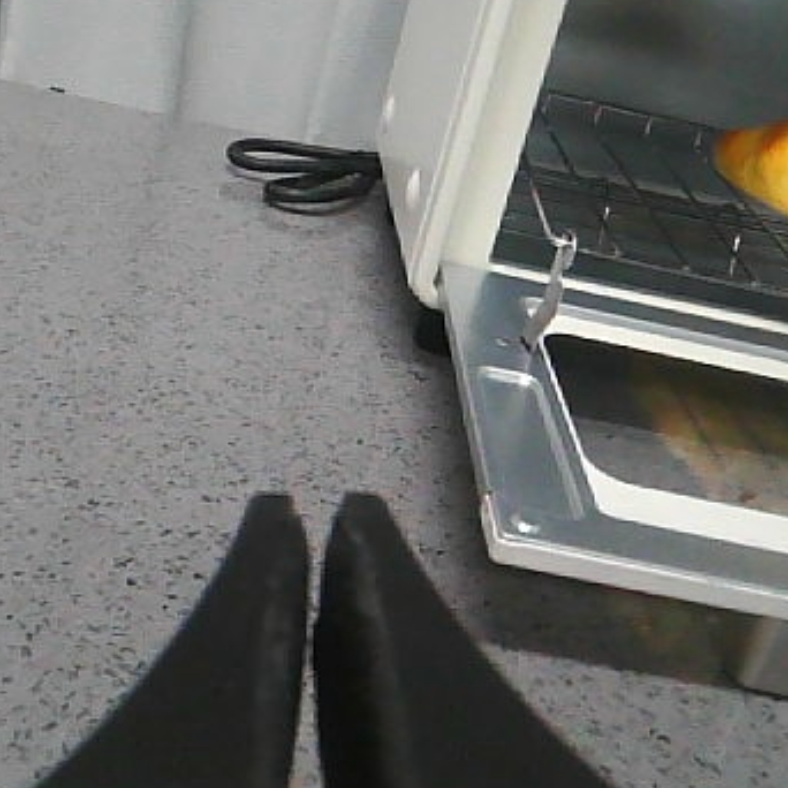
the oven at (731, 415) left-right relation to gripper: right
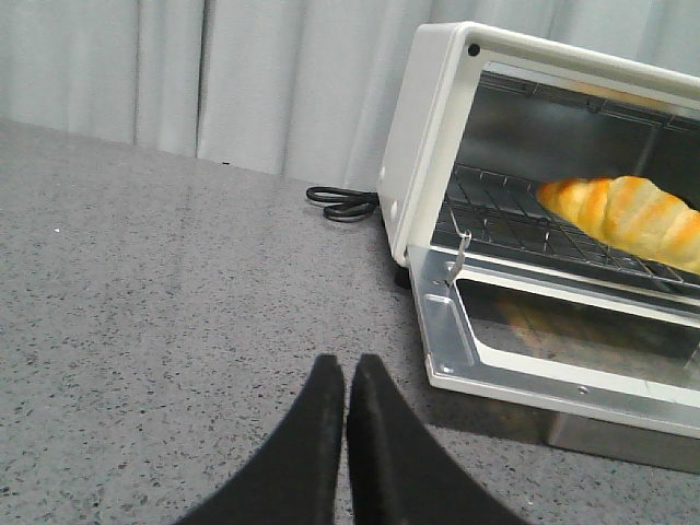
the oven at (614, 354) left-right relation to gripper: right
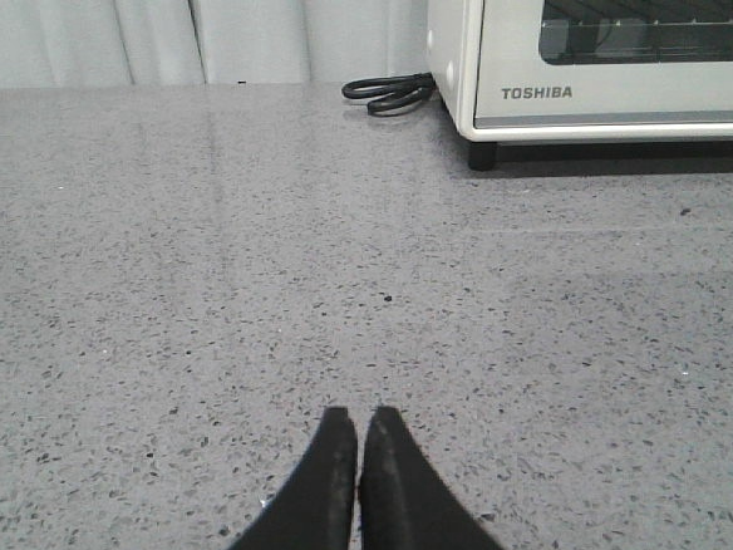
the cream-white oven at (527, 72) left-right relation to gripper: right
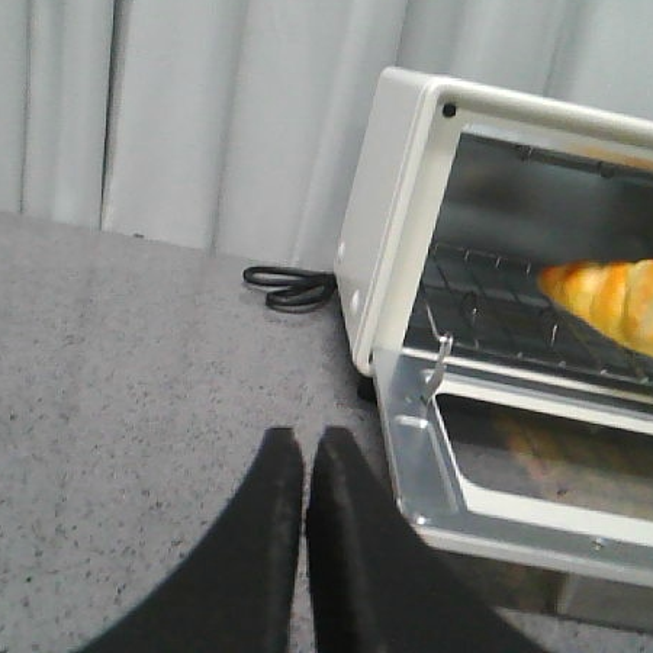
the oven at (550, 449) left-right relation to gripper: right
